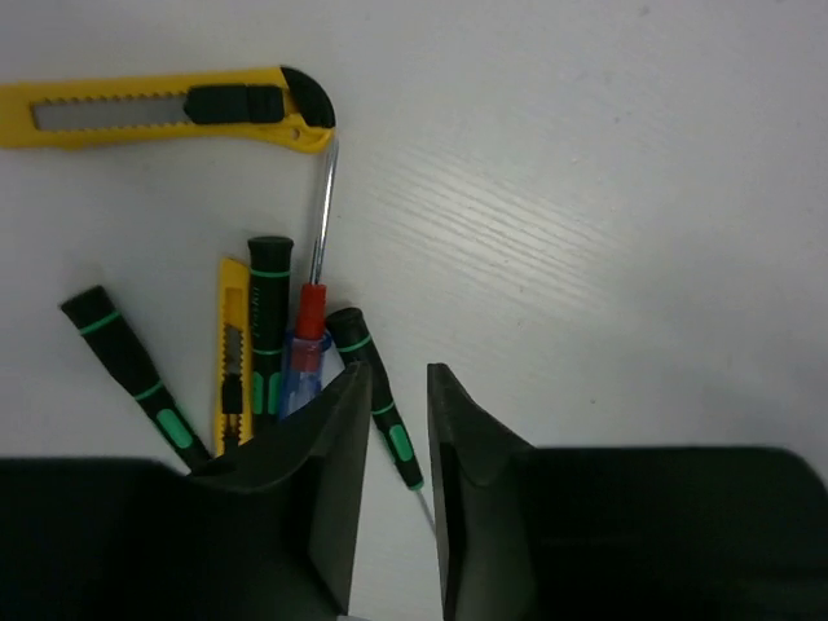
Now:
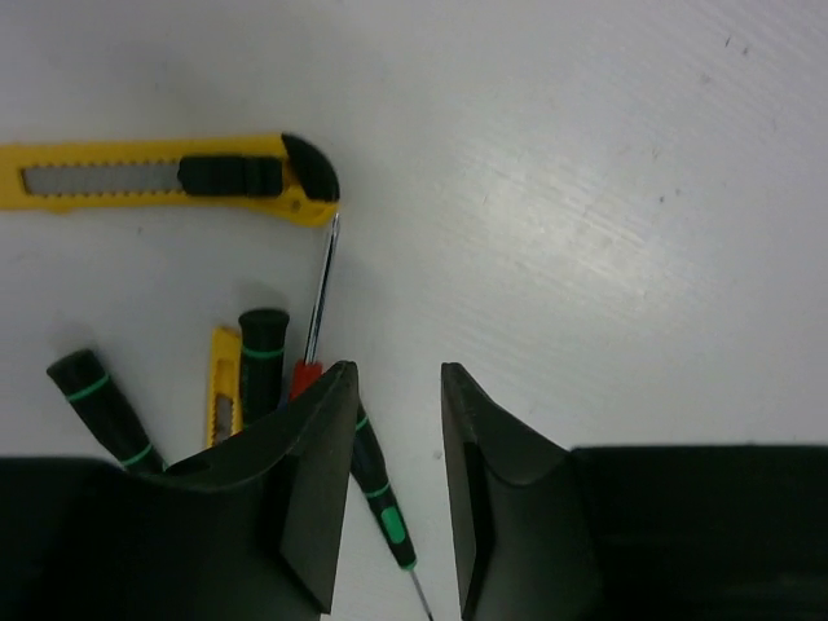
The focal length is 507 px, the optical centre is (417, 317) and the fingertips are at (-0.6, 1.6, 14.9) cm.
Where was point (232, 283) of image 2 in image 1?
[236, 212]
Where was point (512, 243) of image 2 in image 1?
[491, 164]
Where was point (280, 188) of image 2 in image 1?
[281, 115]
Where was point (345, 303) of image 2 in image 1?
[345, 224]
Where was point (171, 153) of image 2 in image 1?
[178, 85]
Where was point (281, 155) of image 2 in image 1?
[281, 85]
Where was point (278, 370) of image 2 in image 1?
[286, 292]
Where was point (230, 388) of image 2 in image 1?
[240, 317]
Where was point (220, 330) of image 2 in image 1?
[227, 259]
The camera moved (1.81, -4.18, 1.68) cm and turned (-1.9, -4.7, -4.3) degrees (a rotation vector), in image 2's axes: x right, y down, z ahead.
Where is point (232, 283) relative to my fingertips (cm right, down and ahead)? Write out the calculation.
Match in image 1: (236, 212)
Lens distortion: small
Without the rotation = (236, 212) rotated by (1.9, 4.7, 4.3) degrees = (289, 186)
Shift in y = 186 - 283 = -97 px
Pixels from centre = 186 - 317 = -131 px
Depth = (focal length · move down - pixels from centre · move ahead) / shift = (507 · (-4.18) - (-131) · 1.68) / (-97) = (-2119.26 - (-220.08)) / (-97) = -1899.18 / (-97) = 19.6 cm
Right of the camera = (x - centre x) · depth / focal length = (232 - 417) · 19.6 / 507 = -7.2 cm
Down from the camera = (y - centre y) · depth / focal length = (283 - 317) · 19.6 / 507 = -1.3 cm
From the fingertips = (right, down, depth) - fingertips = (-7.2, -1.3, 19.6) - (-0.6, 1.6, 14.9) = (-6.6, -2.9, 4.7) cm
Would the fingertips close on that exact spot? no
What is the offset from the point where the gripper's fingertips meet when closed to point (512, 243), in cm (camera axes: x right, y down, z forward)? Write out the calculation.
Match in image 1: (491, 164)
Lens distortion: small
Without the rotation = (491, 164) rotated by (1.9, 4.7, 4.3) degrees = (547, 151)
Shift in y = 151 - 243 = -92 px
Pixels from centre = 151 - 317 = -166 px
Depth = (focal length · move down - pixels from centre · move ahead) / shift = (507 · (-4.18) - (-166) · 1.68) / (-92) = (-2119.26 - (-278.88)) / (-92) = -1840.38 / (-92) = 20.0 cm
Right of the camera = (x - centre x) · depth / focal length = (512 - 417) · 20.0 / 507 = 3.7 cm
Down from the camera = (y - centre y) · depth / focal length = (243 - 317) · 20.0 / 507 = -2.9 cm
From the fingertips = (right, down, depth) - fingertips = (3.7, -2.9, 20.0) - (-0.6, 1.6, 14.9) = (4.3, -4.5, 5.1) cm
Would the fingertips close on that exact spot? no
